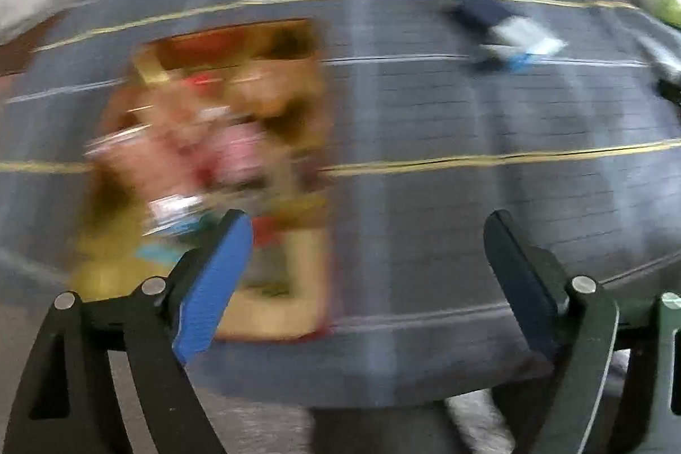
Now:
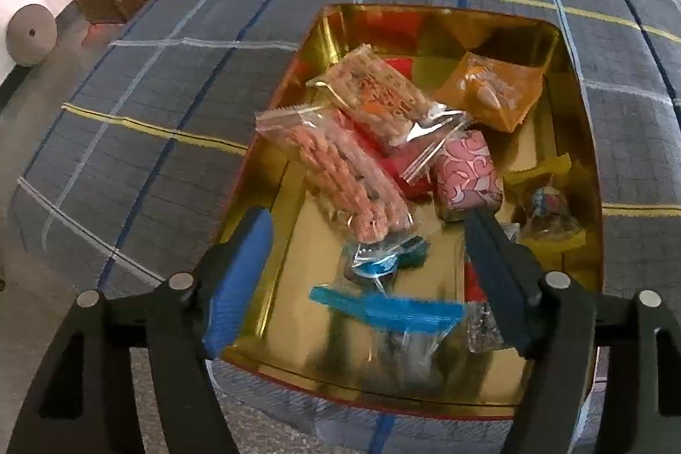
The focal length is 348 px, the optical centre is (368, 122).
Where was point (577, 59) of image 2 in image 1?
[370, 38]
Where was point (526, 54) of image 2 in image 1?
[308, 48]
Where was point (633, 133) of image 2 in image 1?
[420, 95]
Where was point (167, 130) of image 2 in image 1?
[56, 166]
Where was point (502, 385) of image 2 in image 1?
[300, 325]
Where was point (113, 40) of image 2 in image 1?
[9, 97]
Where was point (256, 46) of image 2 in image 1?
[112, 83]
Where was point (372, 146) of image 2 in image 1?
[178, 148]
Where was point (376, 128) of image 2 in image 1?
[177, 135]
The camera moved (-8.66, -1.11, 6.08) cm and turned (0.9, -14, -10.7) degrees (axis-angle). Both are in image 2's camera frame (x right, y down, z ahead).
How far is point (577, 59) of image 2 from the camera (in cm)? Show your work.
Same point in image 1: (370, 38)
Lens distortion: too large to triangulate
Estimated depth ≈ 25.9 cm
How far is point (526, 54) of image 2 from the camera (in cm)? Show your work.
Same point in image 1: (308, 48)
Lens distortion: too large to triangulate
Estimated depth ≈ 23.8 cm
